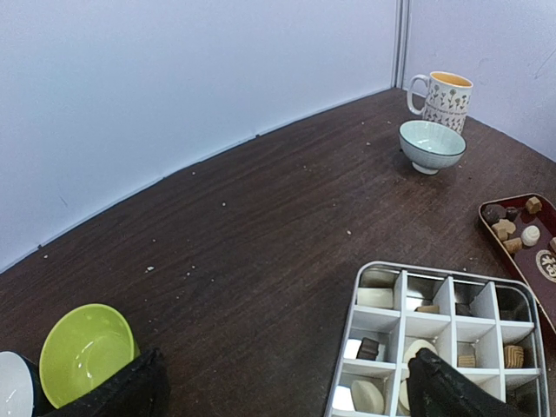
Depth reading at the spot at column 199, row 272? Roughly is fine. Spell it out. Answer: thirty-three centimetres
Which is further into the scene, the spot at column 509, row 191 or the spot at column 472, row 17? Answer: the spot at column 472, row 17
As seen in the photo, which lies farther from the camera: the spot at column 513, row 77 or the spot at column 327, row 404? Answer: the spot at column 513, row 77
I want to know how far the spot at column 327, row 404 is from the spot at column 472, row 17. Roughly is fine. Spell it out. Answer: eighty-two centimetres
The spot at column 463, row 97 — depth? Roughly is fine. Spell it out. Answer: forty-four centimetres
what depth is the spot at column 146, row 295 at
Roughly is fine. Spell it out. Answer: thirty-one centimetres
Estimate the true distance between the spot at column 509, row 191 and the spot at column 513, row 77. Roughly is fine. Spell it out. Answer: thirty-five centimetres
